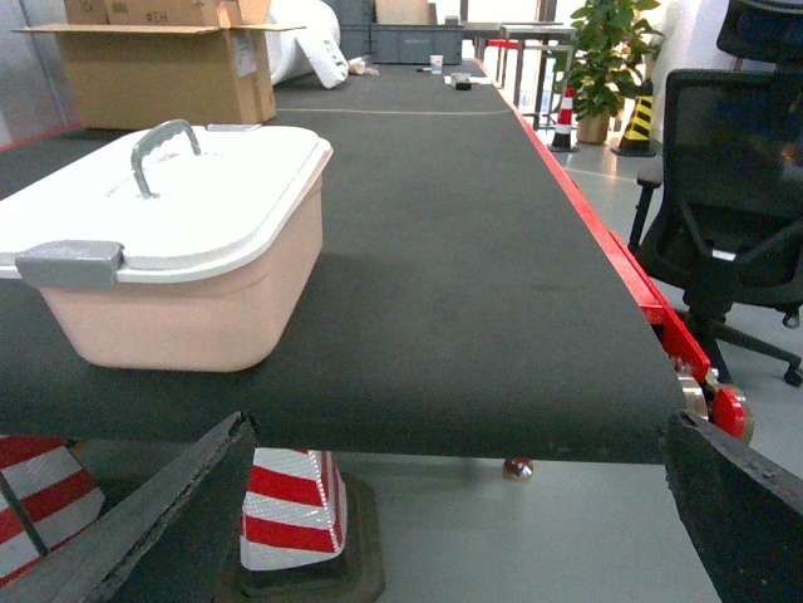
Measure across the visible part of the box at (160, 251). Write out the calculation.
Actual size ≈ 22.8 cm
Edges: (154, 369), (168, 122)
Apparent size = √((168 - 154)² + (369 - 122)²) = 247 px
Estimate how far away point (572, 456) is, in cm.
46.3
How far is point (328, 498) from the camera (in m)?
1.009
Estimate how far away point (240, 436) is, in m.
0.095
